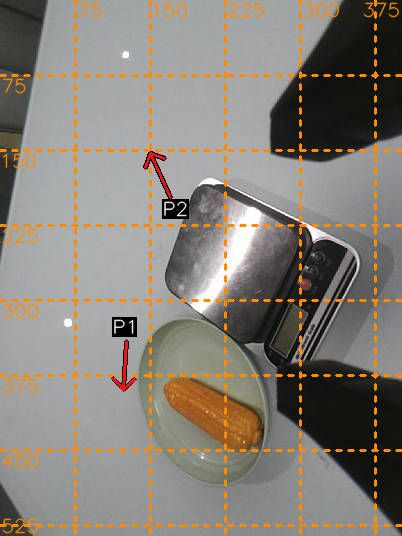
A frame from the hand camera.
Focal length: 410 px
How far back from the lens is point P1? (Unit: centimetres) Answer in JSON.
{"answer_cm": 62.6}
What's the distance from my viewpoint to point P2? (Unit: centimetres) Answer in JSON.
{"answer_cm": 55.4}
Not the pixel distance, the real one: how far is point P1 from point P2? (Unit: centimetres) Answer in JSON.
{"answer_cm": 34.8}
